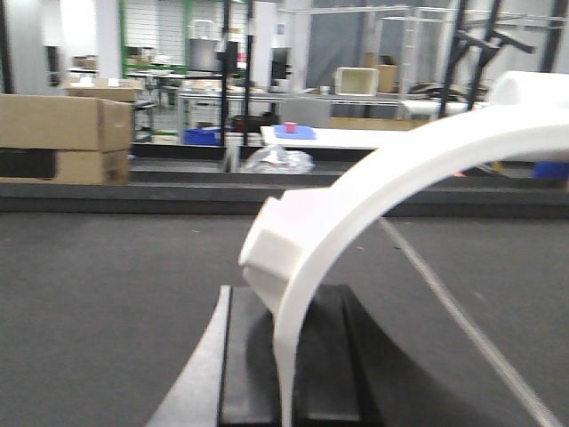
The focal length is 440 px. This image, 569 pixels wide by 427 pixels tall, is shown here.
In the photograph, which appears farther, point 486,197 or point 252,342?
point 486,197

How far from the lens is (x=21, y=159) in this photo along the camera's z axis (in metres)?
1.071

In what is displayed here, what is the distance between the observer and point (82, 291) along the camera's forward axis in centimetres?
78.0

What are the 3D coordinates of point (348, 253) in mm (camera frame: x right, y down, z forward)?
(142, 119, 960)

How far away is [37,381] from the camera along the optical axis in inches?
22.61

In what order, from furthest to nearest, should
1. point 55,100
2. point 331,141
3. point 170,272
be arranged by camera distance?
1. point 331,141
2. point 55,100
3. point 170,272

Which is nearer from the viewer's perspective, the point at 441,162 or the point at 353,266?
the point at 441,162

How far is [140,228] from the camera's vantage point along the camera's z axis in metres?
1.046

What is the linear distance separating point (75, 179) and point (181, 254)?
1.246 feet

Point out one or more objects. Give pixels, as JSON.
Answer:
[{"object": "blue crate", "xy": [204, 136]}]

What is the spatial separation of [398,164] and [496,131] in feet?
0.061

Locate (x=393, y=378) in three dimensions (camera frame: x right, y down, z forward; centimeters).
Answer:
(1.9, 3.0, 7.5)

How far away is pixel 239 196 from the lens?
43.16 inches

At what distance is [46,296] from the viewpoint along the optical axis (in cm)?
76.0

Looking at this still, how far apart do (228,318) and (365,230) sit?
3.346 ft

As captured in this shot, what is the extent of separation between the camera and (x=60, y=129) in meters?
1.058

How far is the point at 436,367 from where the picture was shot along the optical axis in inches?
24.88

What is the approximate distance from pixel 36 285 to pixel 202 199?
0.416m
